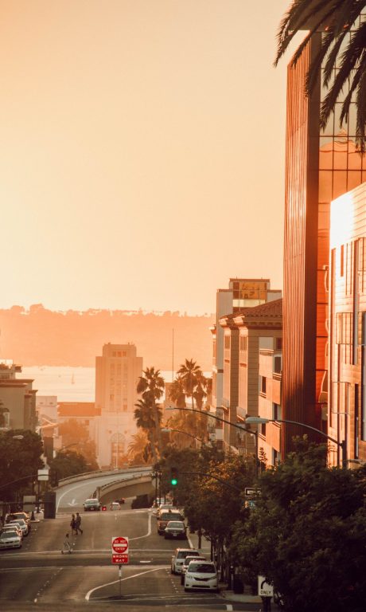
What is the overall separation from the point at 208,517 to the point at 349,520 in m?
36.3

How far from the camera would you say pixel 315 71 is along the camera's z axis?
32688 mm

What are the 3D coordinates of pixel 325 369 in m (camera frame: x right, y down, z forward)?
(8.50, 3.76, 67.69)

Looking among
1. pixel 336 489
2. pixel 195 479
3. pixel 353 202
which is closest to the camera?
pixel 336 489

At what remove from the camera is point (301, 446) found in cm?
4950

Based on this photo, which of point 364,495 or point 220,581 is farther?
point 220,581

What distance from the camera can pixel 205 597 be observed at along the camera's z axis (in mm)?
55219

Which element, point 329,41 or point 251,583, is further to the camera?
point 251,583

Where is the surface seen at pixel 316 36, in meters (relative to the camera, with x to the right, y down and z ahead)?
(7.77, -15.71, 66.38)

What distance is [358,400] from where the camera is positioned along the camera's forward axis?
48.1m

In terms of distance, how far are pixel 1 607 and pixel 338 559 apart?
883 inches

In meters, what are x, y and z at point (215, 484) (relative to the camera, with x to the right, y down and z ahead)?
(1.84, 10.18, 65.12)

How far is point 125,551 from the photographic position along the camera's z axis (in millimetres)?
59438

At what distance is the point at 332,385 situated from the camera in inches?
2100

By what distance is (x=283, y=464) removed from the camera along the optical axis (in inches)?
1476

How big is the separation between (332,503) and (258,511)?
5.98 meters

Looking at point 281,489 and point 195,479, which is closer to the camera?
point 281,489

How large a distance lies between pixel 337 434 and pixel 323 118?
68.6 feet

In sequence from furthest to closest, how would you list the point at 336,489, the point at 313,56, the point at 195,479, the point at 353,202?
1. the point at 195,479
2. the point at 313,56
3. the point at 353,202
4. the point at 336,489

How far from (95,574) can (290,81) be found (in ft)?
109

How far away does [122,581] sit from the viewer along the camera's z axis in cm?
6172

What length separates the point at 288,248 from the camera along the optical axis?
7519cm

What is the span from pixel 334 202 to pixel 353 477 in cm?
2538
